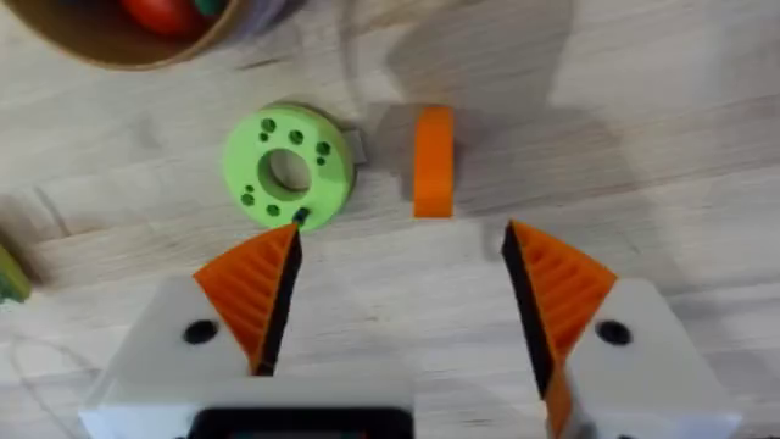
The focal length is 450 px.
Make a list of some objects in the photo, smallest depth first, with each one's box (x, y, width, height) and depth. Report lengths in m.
1. brown bowl: [1, 0, 283, 71], 0.224 m
2. orange block: [413, 106, 42, 112], 0.231 m
3. green plastic ring: [223, 105, 132, 125], 0.287 m
4. green and yellow object: [0, 246, 32, 56], 0.369 m

